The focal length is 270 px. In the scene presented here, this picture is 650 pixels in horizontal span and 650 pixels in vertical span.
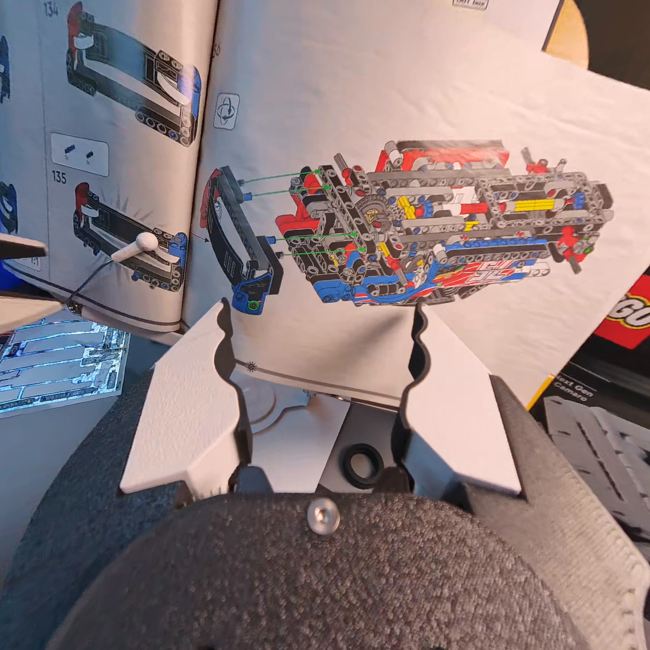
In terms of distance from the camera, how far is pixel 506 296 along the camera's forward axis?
0.154 meters

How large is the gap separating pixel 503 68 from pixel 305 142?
0.320 ft

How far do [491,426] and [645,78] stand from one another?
0.393 meters

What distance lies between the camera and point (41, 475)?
25.2 cm

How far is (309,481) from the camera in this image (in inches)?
10.88

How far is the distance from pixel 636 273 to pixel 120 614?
0.230 meters

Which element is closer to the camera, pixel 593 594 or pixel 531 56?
pixel 593 594

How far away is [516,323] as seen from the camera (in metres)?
0.158

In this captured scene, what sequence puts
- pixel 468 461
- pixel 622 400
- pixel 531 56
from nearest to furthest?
pixel 468 461
pixel 531 56
pixel 622 400

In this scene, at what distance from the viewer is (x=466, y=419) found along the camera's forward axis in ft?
0.236

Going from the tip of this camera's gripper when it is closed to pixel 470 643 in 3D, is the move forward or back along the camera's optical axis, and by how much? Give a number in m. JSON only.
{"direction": "back", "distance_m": 0.116}

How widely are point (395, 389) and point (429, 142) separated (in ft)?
0.447

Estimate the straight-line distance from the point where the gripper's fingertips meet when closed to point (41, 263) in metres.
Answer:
0.201

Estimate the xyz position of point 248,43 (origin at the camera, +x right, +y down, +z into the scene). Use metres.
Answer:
(-0.038, -0.141, 0.137)

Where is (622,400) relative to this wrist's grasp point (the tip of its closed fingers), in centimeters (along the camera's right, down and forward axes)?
(18.8, 6.2, 2.0)

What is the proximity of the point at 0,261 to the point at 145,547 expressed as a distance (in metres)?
0.574

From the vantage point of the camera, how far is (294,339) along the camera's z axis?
0.532ft

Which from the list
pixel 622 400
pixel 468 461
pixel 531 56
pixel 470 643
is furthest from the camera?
pixel 622 400

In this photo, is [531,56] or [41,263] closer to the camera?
[531,56]

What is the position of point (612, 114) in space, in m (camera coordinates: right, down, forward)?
(0.135, -0.099, 0.128)

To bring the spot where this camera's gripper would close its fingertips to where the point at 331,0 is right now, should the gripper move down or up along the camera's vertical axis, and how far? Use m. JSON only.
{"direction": "up", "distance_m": 0.137}

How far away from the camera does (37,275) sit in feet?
0.631

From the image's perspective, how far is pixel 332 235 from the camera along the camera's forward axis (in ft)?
0.489

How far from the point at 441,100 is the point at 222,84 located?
113mm

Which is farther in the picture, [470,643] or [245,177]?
[245,177]

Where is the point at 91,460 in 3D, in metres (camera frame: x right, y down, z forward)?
(-0.053, 0.031, 0.062)

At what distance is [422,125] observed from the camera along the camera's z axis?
5.30 inches
